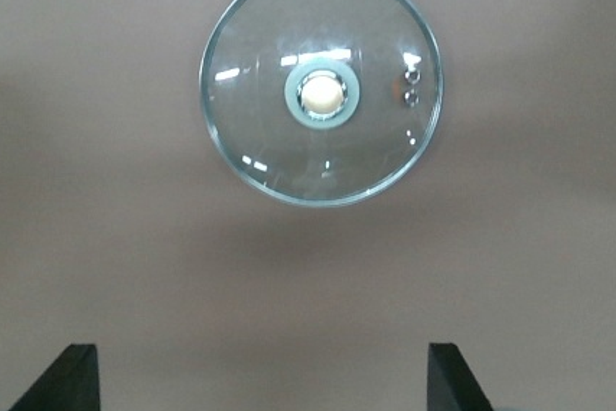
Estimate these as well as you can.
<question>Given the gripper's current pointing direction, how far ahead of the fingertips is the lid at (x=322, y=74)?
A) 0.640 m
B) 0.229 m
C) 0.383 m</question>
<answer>C)</answer>
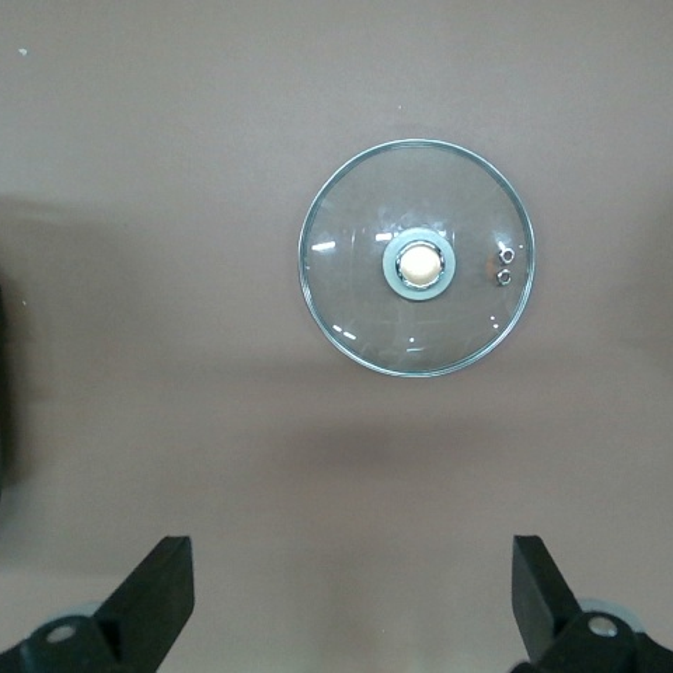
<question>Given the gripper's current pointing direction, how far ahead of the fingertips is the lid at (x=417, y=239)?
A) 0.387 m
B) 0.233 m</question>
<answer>A)</answer>
